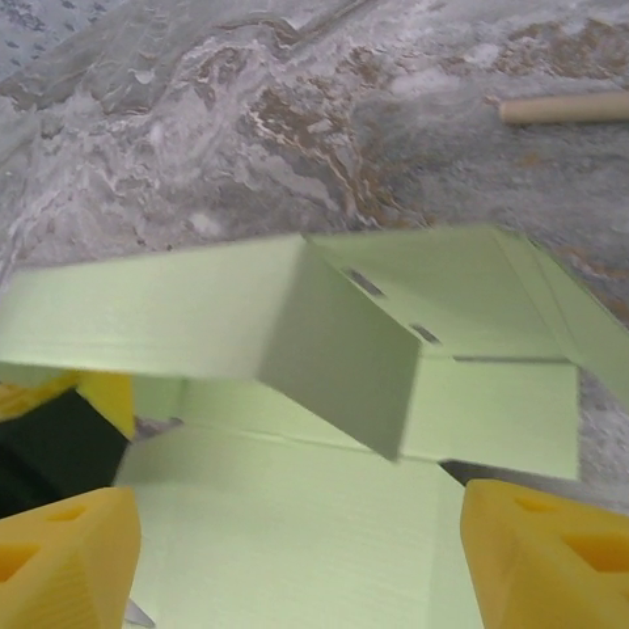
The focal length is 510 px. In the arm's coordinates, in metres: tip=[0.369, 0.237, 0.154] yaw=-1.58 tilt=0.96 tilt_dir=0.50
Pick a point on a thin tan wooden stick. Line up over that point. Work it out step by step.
Thin tan wooden stick: pixel (607, 106)
Where the gripper would land: (503, 503)
Offset right in the image ≈ 0.068 m
Offset up in the image ≈ 0.149 m
Image right, in the arm's axes = (cos(yaw), sin(yaw)) = (cos(-1.58), sin(-1.58)) = (-0.009, -1.000)
Image up, in the arm's axes = (-sin(yaw), cos(yaw)) = (1.000, -0.009)
Move = offset right * image right + offset up * image up = 0.068 * (-0.009, -1.000) + 0.149 * (1.000, -0.009) = (0.148, -0.069) m
Goal = tip + move = (0.369, 0.237) + (0.148, -0.069) = (0.517, 0.168) m
Distance to move = sqrt(0.148^2 + (-0.069)^2) = 0.163 m
Lined up already (within 0.02 m)? 0.163 >= 0.02, so no
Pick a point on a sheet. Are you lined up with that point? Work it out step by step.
Sheet: pixel (305, 526)
Where the gripper would land: (503, 503)
Offset right in the image ≈ -0.076 m
Offset up in the image ≈ -0.008 m
Image right, in the arm's axes = (cos(yaw), sin(yaw)) = (cos(-1.58), sin(-1.58)) = (-0.009, -1.000)
Image up, in the arm's axes = (-sin(yaw), cos(yaw)) = (1.000, -0.009)
Move = offset right * image right + offset up * image up = -0.076 * (-0.009, -1.000) + (-0.008) * (1.000, -0.009) = (-0.007, 0.076) m
Goal = tip + move = (0.369, 0.237) + (-0.007, 0.076) = (0.362, 0.313) m
Distance to move = sqrt((-0.007)^2 + 0.076^2) = 0.076 m
Lined up (within 0.02 m)? 0.076 >= 0.02, so no
